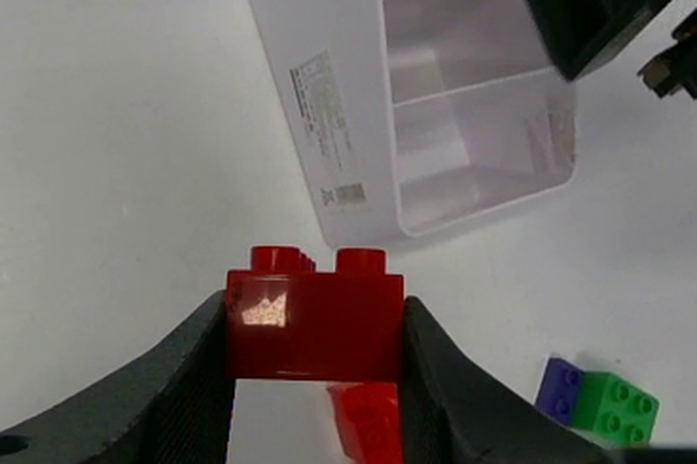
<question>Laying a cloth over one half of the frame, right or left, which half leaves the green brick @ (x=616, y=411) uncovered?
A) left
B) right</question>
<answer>A) left</answer>
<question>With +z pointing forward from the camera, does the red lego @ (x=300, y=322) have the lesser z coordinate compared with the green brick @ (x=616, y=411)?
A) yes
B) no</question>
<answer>A) yes</answer>
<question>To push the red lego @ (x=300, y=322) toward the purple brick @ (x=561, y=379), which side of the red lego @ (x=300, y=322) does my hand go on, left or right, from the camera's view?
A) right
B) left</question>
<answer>B) left</answer>
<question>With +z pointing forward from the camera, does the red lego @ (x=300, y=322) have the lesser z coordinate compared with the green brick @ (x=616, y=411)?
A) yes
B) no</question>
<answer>A) yes</answer>
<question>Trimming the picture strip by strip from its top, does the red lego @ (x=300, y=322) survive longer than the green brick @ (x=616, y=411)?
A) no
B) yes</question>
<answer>A) no</answer>
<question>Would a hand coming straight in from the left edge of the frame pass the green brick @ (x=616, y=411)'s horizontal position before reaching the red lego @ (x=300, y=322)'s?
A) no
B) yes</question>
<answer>A) no</answer>
